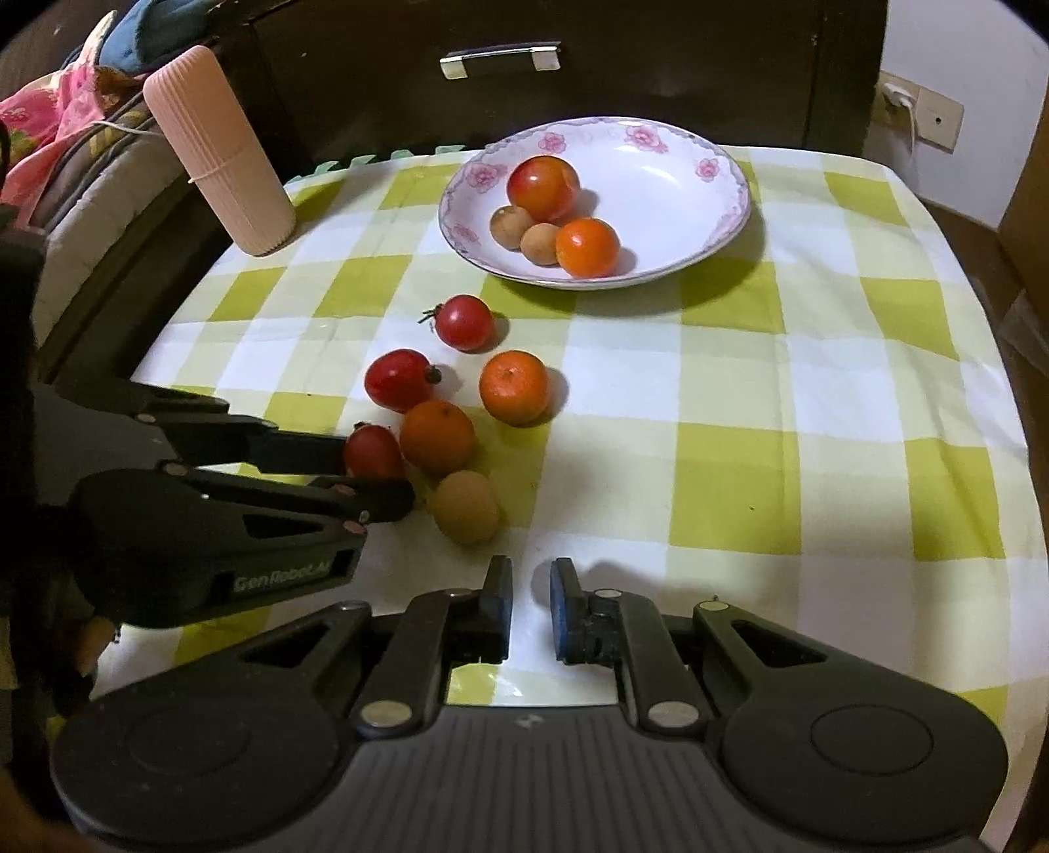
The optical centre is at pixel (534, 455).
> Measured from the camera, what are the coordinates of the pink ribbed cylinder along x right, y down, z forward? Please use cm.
(-21.7, -21.7, 24.1)
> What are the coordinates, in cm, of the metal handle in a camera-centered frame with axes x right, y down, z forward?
(-1.9, -28.4, 26.4)
